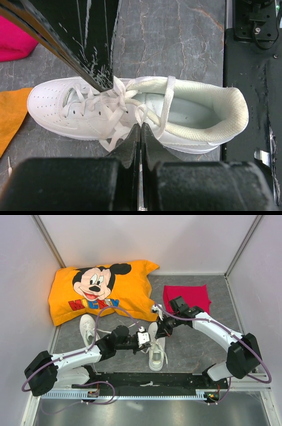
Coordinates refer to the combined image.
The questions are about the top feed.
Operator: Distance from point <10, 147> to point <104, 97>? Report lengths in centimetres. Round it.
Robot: 21 centimetres
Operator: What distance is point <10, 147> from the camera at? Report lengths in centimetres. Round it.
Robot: 27 centimetres
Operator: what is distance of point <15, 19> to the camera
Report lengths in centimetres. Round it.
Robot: 10 centimetres
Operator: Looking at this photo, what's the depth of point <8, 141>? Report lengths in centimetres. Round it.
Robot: 27 centimetres
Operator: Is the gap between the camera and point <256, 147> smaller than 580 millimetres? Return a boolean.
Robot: true
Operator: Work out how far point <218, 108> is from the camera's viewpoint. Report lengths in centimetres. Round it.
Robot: 18 centimetres
